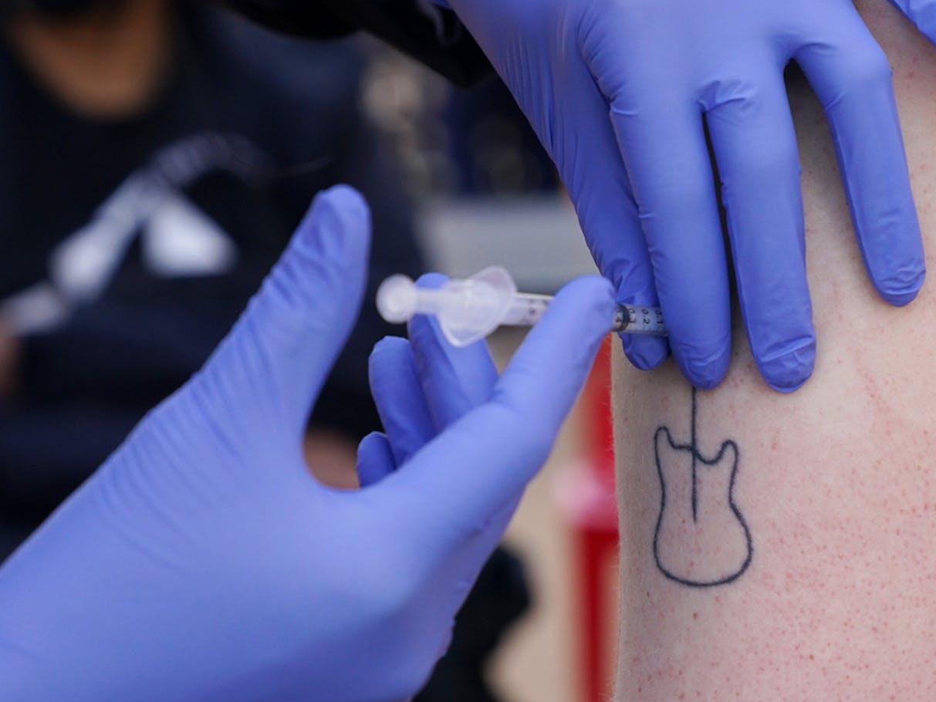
i need the depth for the syringe @ 491,307
[a] 0.31 m
[b] 0.48 m
Answer:
[b]
